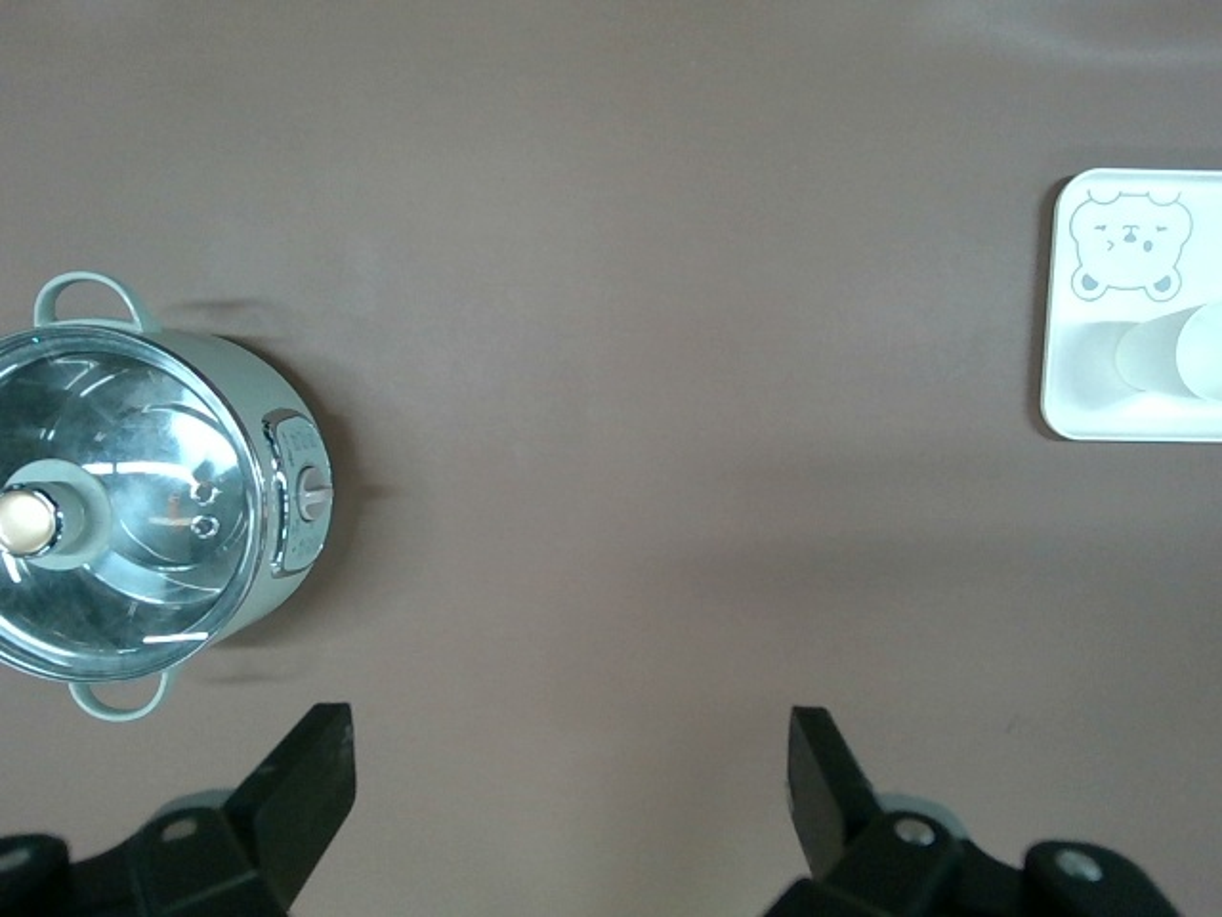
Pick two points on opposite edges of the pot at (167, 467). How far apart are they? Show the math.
True span: about 25.6 cm
Edges: (166, 331), (166, 696)
Span in the image = 696 - 331 = 365 px
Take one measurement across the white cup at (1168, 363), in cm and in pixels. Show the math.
True span: about 6.2 cm
Edges: (1168, 314), (1168, 394)
Span in the image = 394 - 314 = 80 px
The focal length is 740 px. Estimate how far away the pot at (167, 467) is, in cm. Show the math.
Distance from the camera = focal length * true span / span in the image = 740 * 25.6 / 365 = 51.9 cm
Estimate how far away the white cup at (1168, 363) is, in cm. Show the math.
Distance from the camera = focal length * true span / span in the image = 740 * 6.2 / 80 = 57.4 cm
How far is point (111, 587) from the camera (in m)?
0.535
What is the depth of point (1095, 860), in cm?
9.6
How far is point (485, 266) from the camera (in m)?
0.608
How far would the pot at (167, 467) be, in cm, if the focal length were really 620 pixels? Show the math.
Distance from the camera = focal length * true span / span in the image = 620 * 25.6 / 365 = 43.5 cm
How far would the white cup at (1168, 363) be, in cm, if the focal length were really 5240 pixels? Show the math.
Distance from the camera = focal length * true span / span in the image = 5240 * 6.2 / 80 = 406.1 cm
